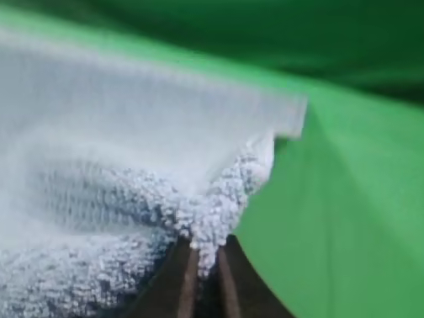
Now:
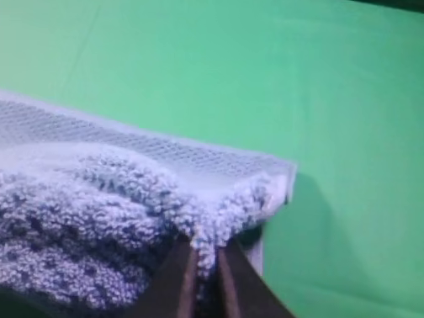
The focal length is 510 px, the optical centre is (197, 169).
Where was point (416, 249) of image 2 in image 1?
out of view
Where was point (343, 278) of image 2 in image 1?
out of view
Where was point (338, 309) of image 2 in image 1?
out of view
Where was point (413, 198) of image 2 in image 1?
out of view
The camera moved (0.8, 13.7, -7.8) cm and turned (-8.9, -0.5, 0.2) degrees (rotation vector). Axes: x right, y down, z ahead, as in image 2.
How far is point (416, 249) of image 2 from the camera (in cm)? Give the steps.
In image 1: out of view, so can't triangulate
Depth by eye ≈ 45.2 cm
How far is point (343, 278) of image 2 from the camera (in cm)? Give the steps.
In image 1: out of view, so can't triangulate
Depth by eye ≈ 43.8 cm
